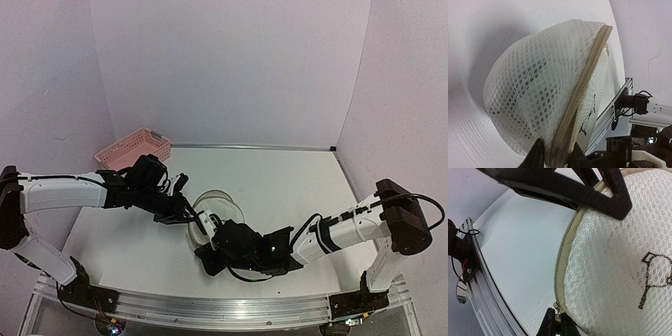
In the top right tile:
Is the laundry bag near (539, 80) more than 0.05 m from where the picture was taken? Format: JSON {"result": true}
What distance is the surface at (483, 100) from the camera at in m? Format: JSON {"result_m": 0.156}
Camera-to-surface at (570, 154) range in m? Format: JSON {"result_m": 0.071}
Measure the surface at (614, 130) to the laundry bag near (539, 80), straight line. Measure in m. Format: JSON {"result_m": 0.550}
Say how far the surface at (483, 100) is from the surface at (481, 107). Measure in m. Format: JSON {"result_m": 0.017}
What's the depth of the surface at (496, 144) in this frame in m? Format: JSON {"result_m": 0.174}
